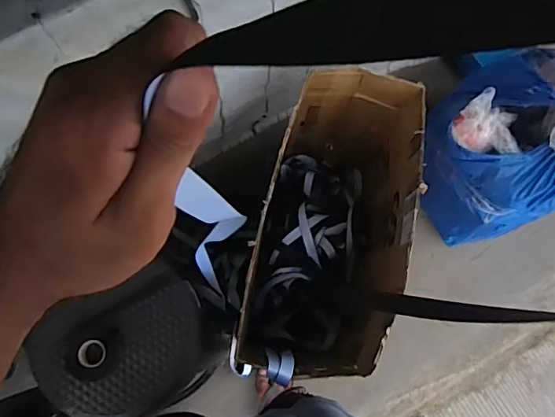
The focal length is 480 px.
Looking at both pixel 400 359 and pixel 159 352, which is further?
pixel 400 359

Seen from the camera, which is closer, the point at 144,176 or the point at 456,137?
the point at 144,176

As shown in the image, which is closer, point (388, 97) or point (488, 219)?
point (388, 97)

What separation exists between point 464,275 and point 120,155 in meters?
1.55

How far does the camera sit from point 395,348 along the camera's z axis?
1.44 meters

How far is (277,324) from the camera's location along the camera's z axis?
50.02 inches

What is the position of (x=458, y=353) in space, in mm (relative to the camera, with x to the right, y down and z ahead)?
(582, 466, 1554)

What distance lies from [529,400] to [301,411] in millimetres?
1301

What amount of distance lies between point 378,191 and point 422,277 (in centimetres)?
39.6

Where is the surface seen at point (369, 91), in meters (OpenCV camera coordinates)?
(0.199, -0.253, 1.050)

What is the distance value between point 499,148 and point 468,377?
0.85 meters

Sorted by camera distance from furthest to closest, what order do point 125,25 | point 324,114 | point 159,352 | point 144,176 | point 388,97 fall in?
point 324,114
point 388,97
point 159,352
point 125,25
point 144,176

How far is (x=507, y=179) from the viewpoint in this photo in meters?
1.12

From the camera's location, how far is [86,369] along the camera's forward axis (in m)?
0.88

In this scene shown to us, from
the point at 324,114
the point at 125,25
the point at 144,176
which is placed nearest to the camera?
the point at 144,176

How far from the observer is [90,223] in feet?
0.58

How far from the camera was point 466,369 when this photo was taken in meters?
1.57

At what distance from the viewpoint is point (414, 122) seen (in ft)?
3.33

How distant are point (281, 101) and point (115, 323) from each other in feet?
2.22

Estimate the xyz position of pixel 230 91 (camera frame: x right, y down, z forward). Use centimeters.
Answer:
(-9.8, -24.5, 101.4)

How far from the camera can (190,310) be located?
92.2cm

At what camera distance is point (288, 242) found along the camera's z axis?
48.69 inches

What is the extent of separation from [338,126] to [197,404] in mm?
881
